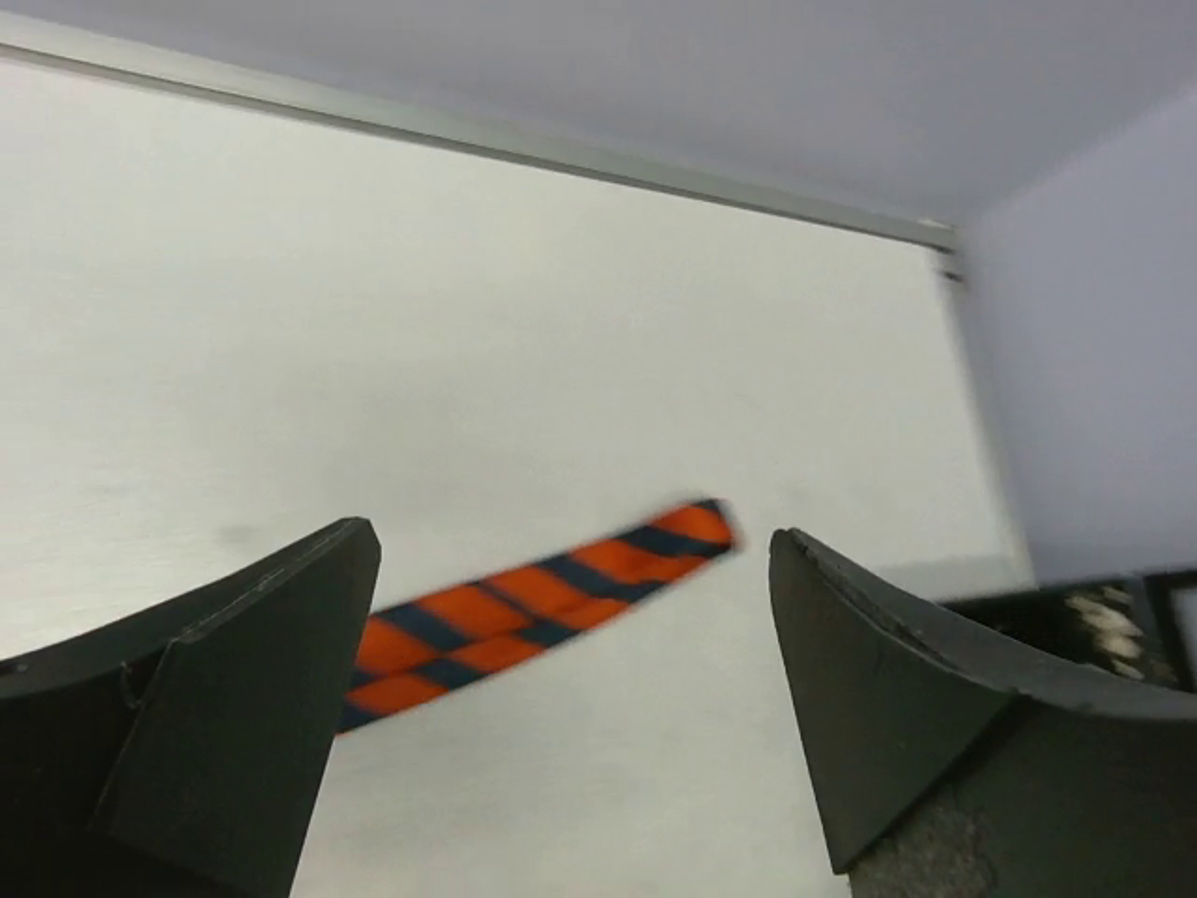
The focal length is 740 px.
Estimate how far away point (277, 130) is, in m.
0.443
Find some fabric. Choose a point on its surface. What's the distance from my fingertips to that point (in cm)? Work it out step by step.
Where the fingertips would meet: pixel (569, 542), depth ≈ 14.9 cm
Fabric: pixel (442, 640), depth ≈ 40.6 cm
Ahead = object depth − fingertip depth = 40.6 − 14.9 = 25.7 cm
Right of the fingertips ≈ -7.9 cm
Down from the fingertips ≈ 8.4 cm
Straight-line distance = √(ahead² + right² + down²) = √(25.7² + (-7.9)² + 8.4²) = 28.2 cm
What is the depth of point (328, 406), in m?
0.413
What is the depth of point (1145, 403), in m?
0.615
